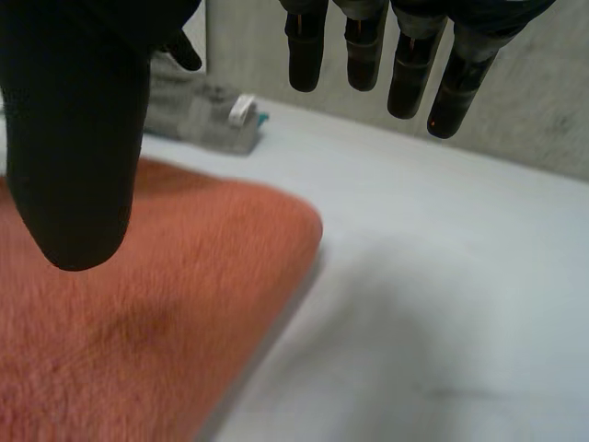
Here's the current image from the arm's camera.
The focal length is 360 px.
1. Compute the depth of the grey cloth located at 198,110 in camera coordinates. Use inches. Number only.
20.0
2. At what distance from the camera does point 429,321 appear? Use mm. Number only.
224
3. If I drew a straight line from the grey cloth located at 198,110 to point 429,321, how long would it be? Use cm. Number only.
41.7
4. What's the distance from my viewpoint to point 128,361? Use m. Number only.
0.144
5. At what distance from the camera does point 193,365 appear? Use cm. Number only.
14.9
